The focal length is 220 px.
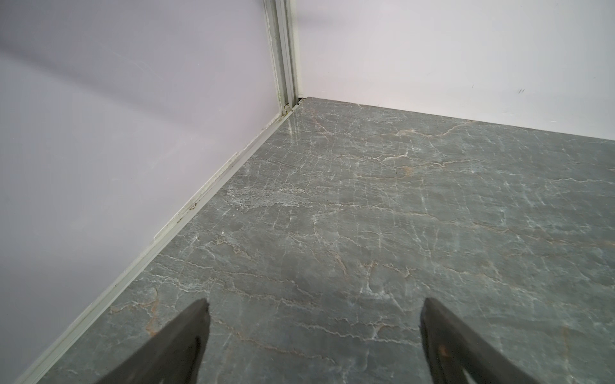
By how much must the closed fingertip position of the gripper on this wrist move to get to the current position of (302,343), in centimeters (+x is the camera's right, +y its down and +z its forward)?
(-0.6, 5.8, 6.8)

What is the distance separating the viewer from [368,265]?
201 mm

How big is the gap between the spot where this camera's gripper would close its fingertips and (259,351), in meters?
0.099

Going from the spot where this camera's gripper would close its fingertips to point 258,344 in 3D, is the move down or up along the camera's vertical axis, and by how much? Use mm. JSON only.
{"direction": "down", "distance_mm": 60}

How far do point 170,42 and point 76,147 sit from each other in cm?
14.7

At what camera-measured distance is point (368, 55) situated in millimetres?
386

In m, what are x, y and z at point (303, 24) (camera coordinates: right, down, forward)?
(-0.013, -0.288, 0.401)

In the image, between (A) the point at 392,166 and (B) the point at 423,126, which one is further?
(B) the point at 423,126

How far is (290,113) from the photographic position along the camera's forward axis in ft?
1.360

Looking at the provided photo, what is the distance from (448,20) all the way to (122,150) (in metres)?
0.458

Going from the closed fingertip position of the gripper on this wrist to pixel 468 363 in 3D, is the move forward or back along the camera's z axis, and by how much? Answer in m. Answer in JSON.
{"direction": "back", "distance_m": 0.028}

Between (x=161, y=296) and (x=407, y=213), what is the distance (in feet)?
0.828

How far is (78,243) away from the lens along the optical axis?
21.0 centimetres

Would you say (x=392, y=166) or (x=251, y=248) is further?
(x=392, y=166)

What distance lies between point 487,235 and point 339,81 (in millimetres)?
349

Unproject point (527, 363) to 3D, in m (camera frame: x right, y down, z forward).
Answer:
(0.148, 0.111, 0.147)

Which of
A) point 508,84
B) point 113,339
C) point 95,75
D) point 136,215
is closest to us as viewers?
point 113,339

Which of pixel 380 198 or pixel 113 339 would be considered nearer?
pixel 113 339

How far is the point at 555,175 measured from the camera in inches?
10.17

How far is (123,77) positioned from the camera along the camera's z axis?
0.221 m

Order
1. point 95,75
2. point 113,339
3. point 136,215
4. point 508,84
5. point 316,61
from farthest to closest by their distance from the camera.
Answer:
point 316,61 > point 508,84 > point 136,215 > point 95,75 > point 113,339

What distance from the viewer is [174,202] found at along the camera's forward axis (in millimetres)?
293

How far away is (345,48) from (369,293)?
1.271 feet

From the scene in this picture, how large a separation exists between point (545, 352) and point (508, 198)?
0.473 ft

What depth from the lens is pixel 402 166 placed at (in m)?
0.287

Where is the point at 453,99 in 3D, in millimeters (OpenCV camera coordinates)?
(246, -145, 371)

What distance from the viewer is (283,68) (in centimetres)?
43.8
